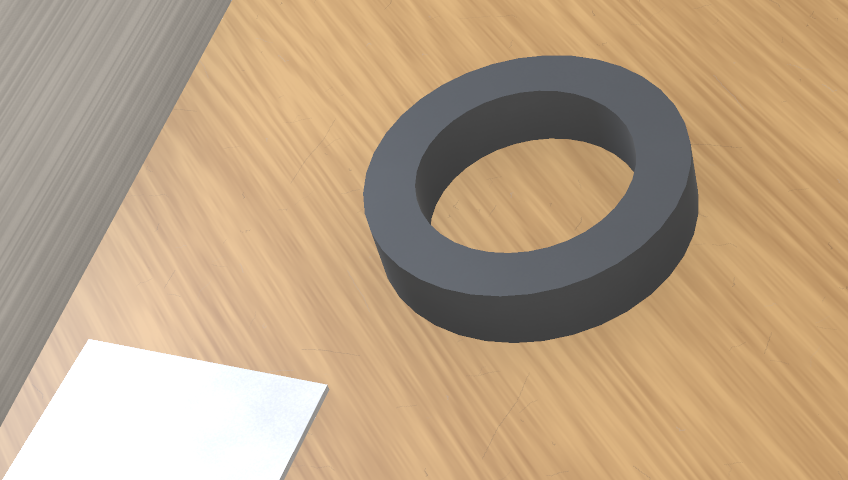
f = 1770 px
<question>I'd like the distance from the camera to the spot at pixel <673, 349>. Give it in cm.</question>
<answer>56.4cm</answer>
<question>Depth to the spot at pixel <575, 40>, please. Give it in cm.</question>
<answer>67.3cm</answer>
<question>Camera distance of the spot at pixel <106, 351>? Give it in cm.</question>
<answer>61.4cm</answer>
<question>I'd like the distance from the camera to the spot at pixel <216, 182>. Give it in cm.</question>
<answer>66.4cm</answer>
